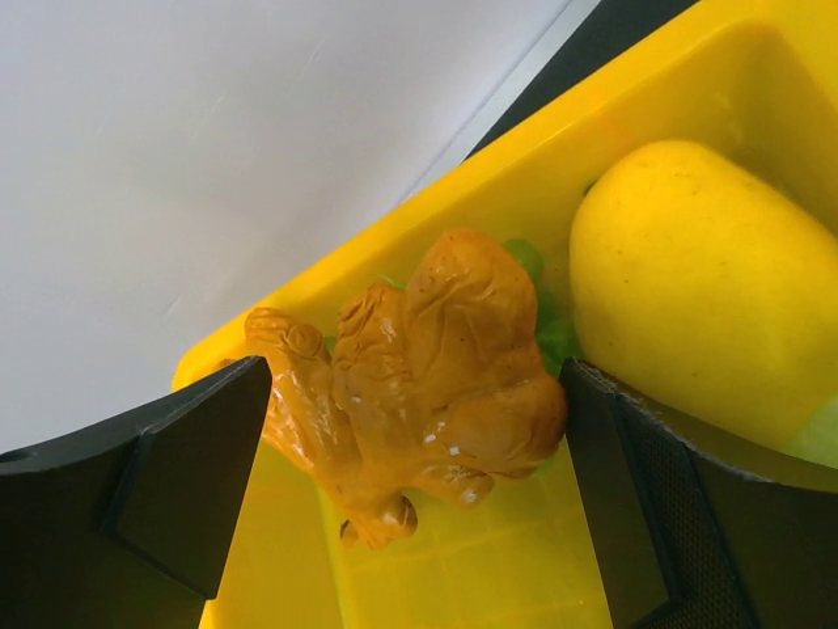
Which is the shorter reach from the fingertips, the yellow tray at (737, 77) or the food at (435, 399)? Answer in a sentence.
Go with the food.
